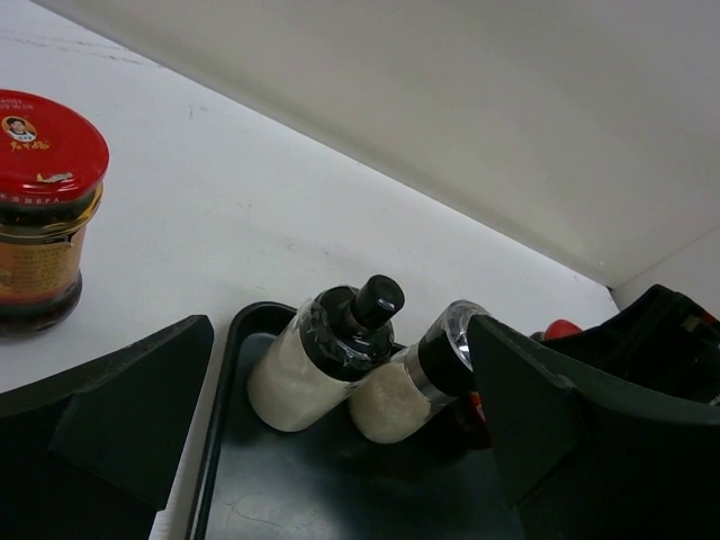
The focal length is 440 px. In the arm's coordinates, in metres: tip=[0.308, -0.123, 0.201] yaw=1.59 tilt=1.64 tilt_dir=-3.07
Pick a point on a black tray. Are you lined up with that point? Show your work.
Black tray: at (316, 483)
Where the gripper would land if lowered straight down: (177, 488)
Error right in the image ≈ 0.094 m
Error up in the image ≈ 0.020 m
Image right, in the arm's axes = (cos(yaw), sin(yaw)) = (cos(1.59), sin(1.59)) = (-0.019, 1.000)
Image up, in the arm's axes = (-sin(yaw), cos(yaw)) = (-1.000, -0.019)
Move = error right × image right + error up × image up = 0.094 × (-0.019, 1.000) + 0.020 × (-1.000, -0.019) = (-0.022, 0.094) m
New position = tip + move = (0.308, -0.123) + (-0.022, 0.094) = (0.286, -0.029) m
Length of the move = √((-0.022)² + 0.094²) = 0.097 m
Lined up (within 0.02 m)? 0.097 ≥ 0.02, so no
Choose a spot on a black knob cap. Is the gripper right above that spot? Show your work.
Black knob cap: at (378, 300)
Where the gripper would land if lowered straight down: (177, 488)
Error right in the image ≈ 0.051 m
Error up in the image ≈ 0.068 m
Image right, in the arm's axes = (cos(yaw), sin(yaw)) = (cos(1.59), sin(1.59)) = (-0.019, 1.000)
Image up, in the arm's axes = (-sin(yaw), cos(yaw)) = (-1.000, -0.019)
Move = error right × image right + error up × image up = 0.051 × (-0.019, 1.000) + 0.068 × (-1.000, -0.019) = (-0.069, 0.050) m
New position = tip + move = (0.308, -0.123) + (-0.069, 0.050) = (0.239, -0.073) m
Length of the move = √((-0.069)² + 0.050²) = 0.085 m
Lined up (within 0.02 m)? 0.085 ≥ 0.02, so no
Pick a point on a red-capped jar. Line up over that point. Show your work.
Red-capped jar: at (53, 152)
Where the gripper would land if lowered straight down: (177, 488)
Error right in the image ≈ -0.119 m
Error up in the image ≈ 0.082 m
Image right, in the arm's axes = (cos(yaw), sin(yaw)) = (cos(1.59), sin(1.59)) = (-0.019, 1.000)
Image up, in the arm's axes = (-sin(yaw), cos(yaw)) = (-1.000, -0.019)
Move = error right × image right + error up × image up = -0.119 × (-0.019, 1.000) + 0.082 × (-1.000, -0.019) = (-0.080, -0.121) m
New position = tip + move = (0.308, -0.123) + (-0.080, -0.121) = (0.228, -0.244) m
Length of the move = √((-0.080)² + (-0.121)²) = 0.145 m
Lined up already (within 0.02 m)? 0.145 ≥ 0.02, so no
